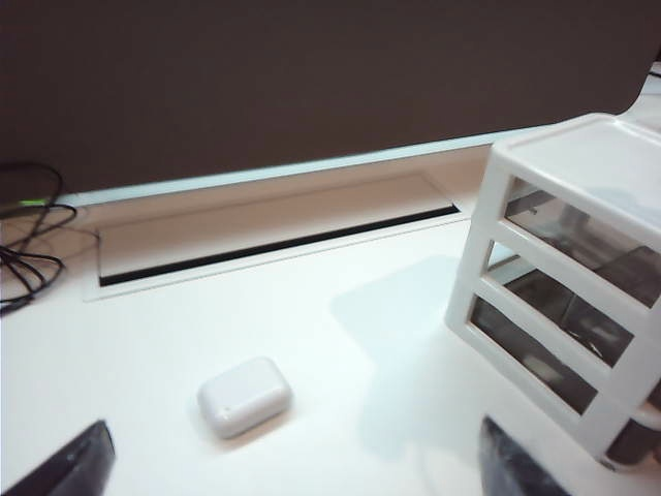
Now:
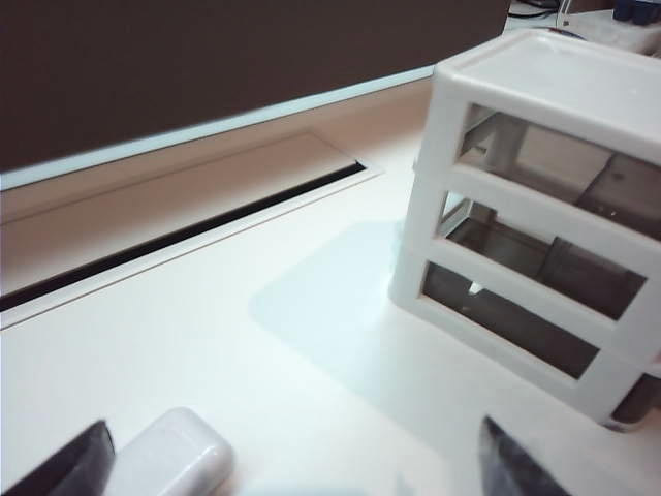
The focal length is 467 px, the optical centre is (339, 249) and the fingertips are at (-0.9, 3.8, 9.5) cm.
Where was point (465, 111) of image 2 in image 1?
[508, 181]
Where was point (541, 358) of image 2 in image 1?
[556, 392]
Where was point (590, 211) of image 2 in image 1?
[597, 274]
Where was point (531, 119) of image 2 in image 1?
[554, 195]
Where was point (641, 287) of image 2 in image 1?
[630, 343]
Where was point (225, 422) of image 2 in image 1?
[292, 376]
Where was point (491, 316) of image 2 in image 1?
[518, 349]
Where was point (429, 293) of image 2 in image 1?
[474, 322]
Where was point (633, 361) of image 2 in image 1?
[622, 405]
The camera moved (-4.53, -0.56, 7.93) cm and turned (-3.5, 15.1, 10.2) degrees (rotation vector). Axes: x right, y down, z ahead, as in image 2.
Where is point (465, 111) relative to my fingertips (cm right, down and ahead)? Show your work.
Same point in image 1: (508, 181)
Lens distortion: small
Without the rotation = (508, 181) rotated by (3.5, -15.1, -10.2) degrees = (364, 139)
Parallax in x = 364 - 465 = -101 px
Pixels from centre = 364 - 339 = 25 px
Depth = (focal length * move right - pixels from centre * move ahead) / parallax = (467 * (-4.53) - 25 * 7.93) / (-101) = (-2115.51 - 198.25) / (-101) = -2313.76 / (-101) = 22.9 cm
Right of the camera = (x - centre x) * depth / focal length = (465 - 339) * 22.9 / 467 = 6.2 cm
Down from the camera = (y - centre y) * depth / focal length = (111 - 249) * 22.9 / 467 = -6.8 cm
Offset = (right, down, depth) - fingertips = (6.2, -6.8, 22.9) - (-0.9, 3.8, 9.5) = (7.1, -10.6, 13.4) cm
Would the fingertips close on that exact spot? no
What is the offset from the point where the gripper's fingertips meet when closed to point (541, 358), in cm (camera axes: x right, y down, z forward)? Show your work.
Same point in image 1: (556, 392)
Lens distortion: small
Without the rotation = (556, 392) rotated by (3.5, -15.1, -10.2) degrees = (435, 325)
Parallax in x = 435 - 541 = -106 px
Pixels from centre = 435 - 339 = 96 px
Depth = (focal length * move right - pixels from centre * move ahead) / parallax = (467 * (-4.53) - 96 * 7.93) / (-106) = (-2115.51 - 761.28) / (-106) = -2876.79 / (-106) = 27.1 cm
Right of the camera = (x - centre x) * depth / focal length = (541 - 339) * 27.1 / 467 = 11.7 cm
Down from the camera = (y - centre y) * depth / focal length = (358 - 249) * 27.1 / 467 = 6.3 cm
Offset = (right, down, depth) - fingertips = (11.7, 6.3, 27.1) - (-0.9, 3.8, 9.5) = (12.6, 2.5, 17.6) cm
Would the fingertips close on that exact spot? no
